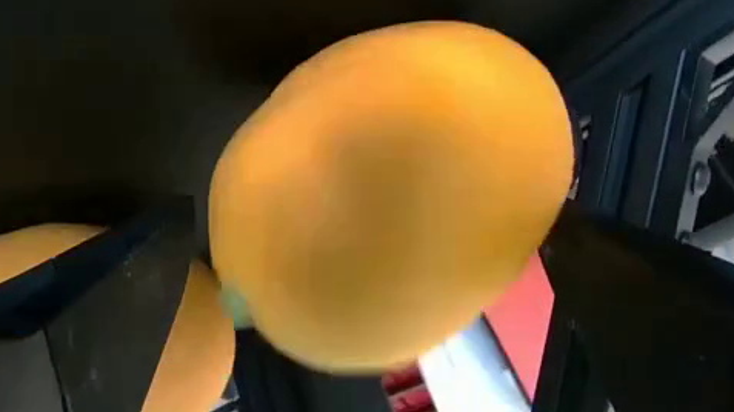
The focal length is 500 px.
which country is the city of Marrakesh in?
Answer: Morocco
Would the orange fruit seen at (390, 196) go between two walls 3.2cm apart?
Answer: No
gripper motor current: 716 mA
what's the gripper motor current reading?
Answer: 716 mA
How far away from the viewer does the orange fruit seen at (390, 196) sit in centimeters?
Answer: 8.2cm
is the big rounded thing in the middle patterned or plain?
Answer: It looks smooth and plain, with a darker shaded area in its middle.
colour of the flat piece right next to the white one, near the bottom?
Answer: Pinkish red
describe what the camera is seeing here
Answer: A blurry close-up of a large, rounded orange-yellow object that looks like a fruit, with orange pieces at the left and dark surroundings.
